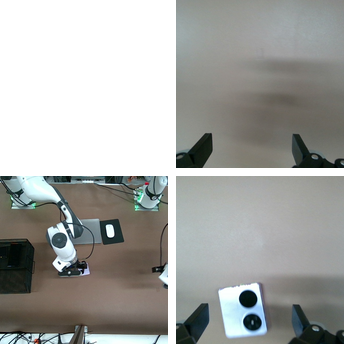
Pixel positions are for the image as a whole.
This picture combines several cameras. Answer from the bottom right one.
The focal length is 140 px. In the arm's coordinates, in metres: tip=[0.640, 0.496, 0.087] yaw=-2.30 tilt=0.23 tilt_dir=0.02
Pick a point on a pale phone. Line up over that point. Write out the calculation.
Pale phone: pixel (243, 310)
Where the gripper would land: (261, 294)
Error right in the image ≈ -0.030 m
Error up in the image ≈ -0.027 m
Image right, in the arm's axes = (cos(yaw), sin(yaw)) = (cos(-2.30), sin(-2.30)) = (-0.666, -0.746)
Image up, in the arm's axes = (-sin(yaw), cos(yaw)) = (0.746, -0.666)
Move = error right × image right + error up × image up = -0.030 × (-0.666, -0.746) + (-0.027) × (0.746, -0.666) = (0.000, 0.040) m
Target = tip + move = (0.640, 0.496) + (0.000, 0.040) = (0.640, 0.536) m
Length of the move = √(0.000² + 0.040²) = 0.040 m
Lined up already (within 0.02 m)? 0.040 ≥ 0.02, so no
